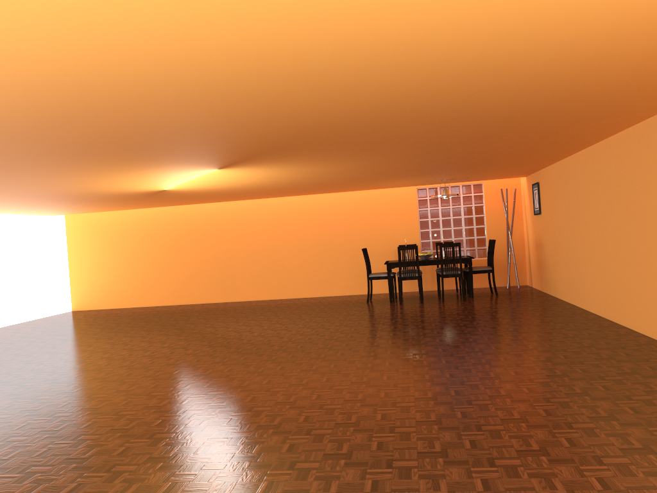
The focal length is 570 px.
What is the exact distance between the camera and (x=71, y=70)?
7.46ft

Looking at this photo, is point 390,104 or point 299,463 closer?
point 299,463

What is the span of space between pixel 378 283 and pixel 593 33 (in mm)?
7447

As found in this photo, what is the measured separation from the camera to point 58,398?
12.9 feet

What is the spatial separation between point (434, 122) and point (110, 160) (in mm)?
2529

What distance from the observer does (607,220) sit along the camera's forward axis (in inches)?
211

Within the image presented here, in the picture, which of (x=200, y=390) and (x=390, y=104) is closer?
(x=390, y=104)

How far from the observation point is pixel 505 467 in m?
2.30

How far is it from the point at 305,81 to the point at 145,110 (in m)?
0.92

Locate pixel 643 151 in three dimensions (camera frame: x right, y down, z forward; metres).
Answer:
(2.48, -0.74, 4.48)

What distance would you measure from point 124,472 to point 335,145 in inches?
113

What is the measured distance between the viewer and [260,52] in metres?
2.22

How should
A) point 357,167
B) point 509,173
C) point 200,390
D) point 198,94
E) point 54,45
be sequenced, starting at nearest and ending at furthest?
point 54,45 → point 198,94 → point 200,390 → point 357,167 → point 509,173

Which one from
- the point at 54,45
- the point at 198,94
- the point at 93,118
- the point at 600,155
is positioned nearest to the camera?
the point at 54,45

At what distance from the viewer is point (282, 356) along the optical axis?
4.85 m

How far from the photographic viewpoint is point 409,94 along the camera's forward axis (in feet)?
10.0

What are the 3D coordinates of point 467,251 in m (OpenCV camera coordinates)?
(2.29, 0.08, 9.37)

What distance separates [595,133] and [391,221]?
15.9 ft

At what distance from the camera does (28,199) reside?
6930 mm

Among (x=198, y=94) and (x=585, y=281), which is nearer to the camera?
(x=198, y=94)

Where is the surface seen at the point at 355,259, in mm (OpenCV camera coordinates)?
(450, 211, 9612)

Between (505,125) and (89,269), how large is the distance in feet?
27.5

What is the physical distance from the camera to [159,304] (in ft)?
33.2
